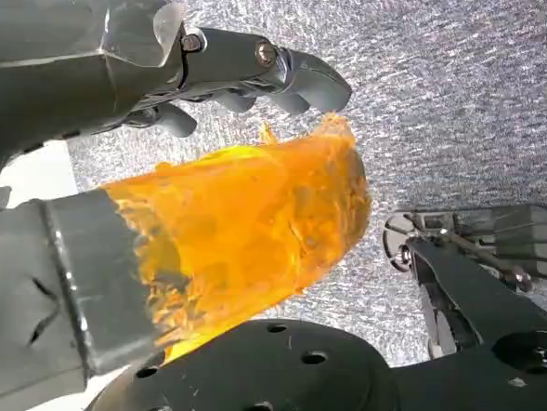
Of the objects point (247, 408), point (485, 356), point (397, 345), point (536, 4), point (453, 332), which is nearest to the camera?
point (247, 408)

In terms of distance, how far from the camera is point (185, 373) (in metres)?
0.14

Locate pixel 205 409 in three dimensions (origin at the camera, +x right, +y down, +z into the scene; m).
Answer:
(-0.021, 0.064, 0.122)

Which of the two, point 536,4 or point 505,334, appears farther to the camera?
point 536,4

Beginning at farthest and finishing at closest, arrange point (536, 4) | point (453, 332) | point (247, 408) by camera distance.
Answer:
point (536, 4)
point (453, 332)
point (247, 408)

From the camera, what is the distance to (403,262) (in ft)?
1.93

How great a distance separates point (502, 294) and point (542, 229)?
0.24 meters

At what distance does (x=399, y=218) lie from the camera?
22.87 inches

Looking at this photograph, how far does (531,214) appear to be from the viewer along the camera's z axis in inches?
19.13

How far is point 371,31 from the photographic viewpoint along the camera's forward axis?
560 mm

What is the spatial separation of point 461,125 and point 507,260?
0.577 ft

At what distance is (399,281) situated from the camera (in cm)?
61.6

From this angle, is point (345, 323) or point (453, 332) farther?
point (345, 323)

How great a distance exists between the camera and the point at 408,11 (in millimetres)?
527

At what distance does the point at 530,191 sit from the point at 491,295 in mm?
255

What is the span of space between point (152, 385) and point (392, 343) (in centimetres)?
57.3

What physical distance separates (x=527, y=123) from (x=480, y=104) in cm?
5.4

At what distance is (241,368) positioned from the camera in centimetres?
14.2

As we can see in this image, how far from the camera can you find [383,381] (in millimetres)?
134

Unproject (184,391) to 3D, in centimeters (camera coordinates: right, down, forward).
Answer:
(-3.1, 6.4, 13.4)

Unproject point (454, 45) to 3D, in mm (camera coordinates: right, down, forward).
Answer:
(221, -197, 502)

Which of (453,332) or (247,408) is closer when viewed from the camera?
(247,408)

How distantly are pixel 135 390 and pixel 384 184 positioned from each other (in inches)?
20.02
